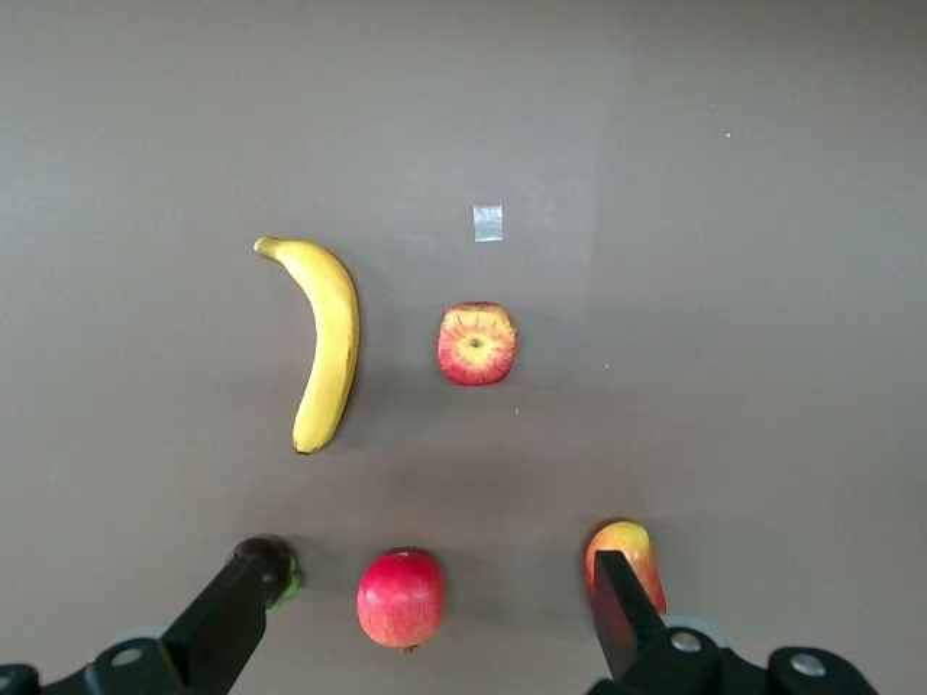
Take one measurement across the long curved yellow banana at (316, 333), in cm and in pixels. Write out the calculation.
Actual size ≈ 16.3 cm
Edge pixels: (298, 240), (336, 427)
Apparent size = √((336 − 298)² + (427 − 240)²) = 191 px
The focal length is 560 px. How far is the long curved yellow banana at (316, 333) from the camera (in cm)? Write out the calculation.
Depth = focal length × actual size / apparent size = 560 × 16.3 / 191 = 47.8 cm
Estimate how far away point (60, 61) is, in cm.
47.4
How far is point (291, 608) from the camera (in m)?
0.533
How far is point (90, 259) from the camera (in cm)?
49.4
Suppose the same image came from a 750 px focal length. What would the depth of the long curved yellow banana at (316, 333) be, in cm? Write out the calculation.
Depth = focal length × actual size / apparent size = 750 × 16.3 / 191 = 64.0 cm
